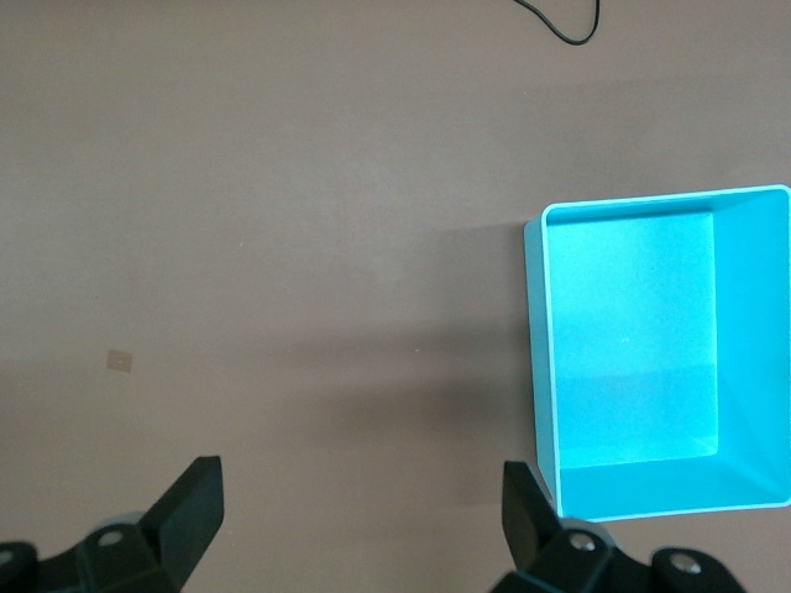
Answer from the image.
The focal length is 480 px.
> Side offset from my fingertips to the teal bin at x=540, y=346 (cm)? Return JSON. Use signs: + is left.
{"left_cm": -16}
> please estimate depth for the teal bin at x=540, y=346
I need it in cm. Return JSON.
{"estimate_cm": 51}
